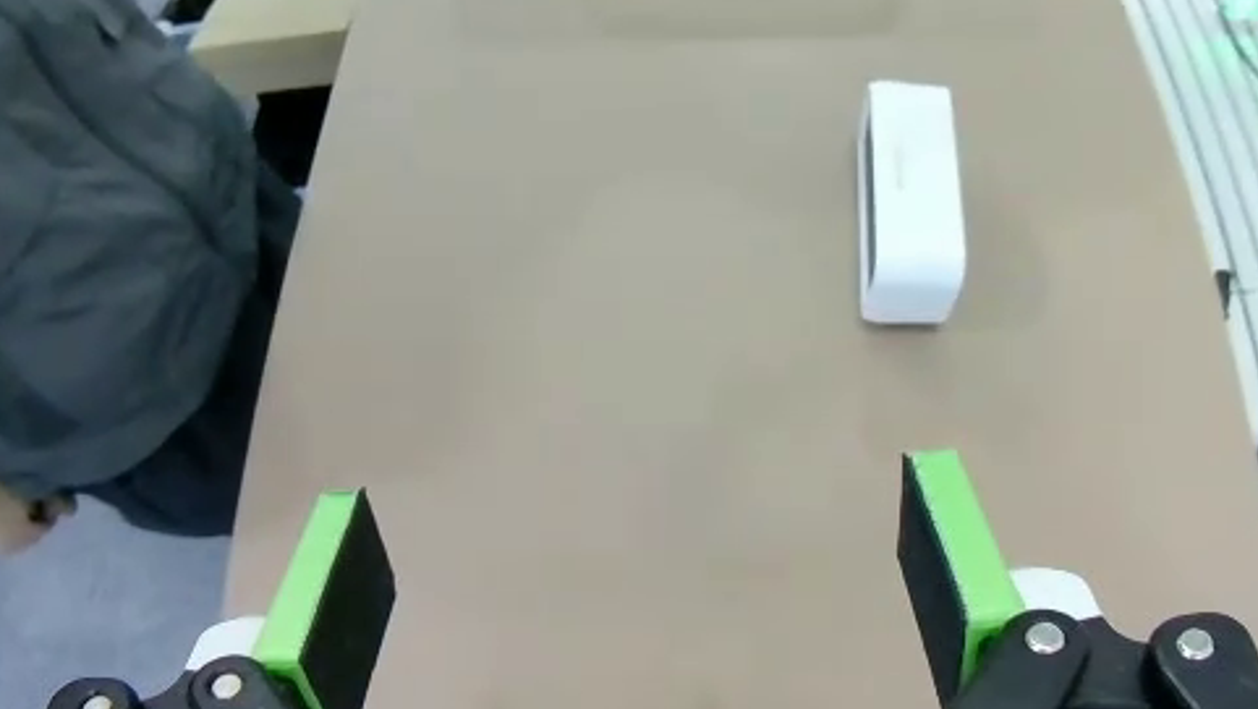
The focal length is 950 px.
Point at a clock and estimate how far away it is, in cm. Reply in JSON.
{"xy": [911, 202], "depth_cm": 49.6}
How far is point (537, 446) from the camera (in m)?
0.517
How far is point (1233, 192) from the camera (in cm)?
71.2
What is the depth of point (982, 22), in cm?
65.3
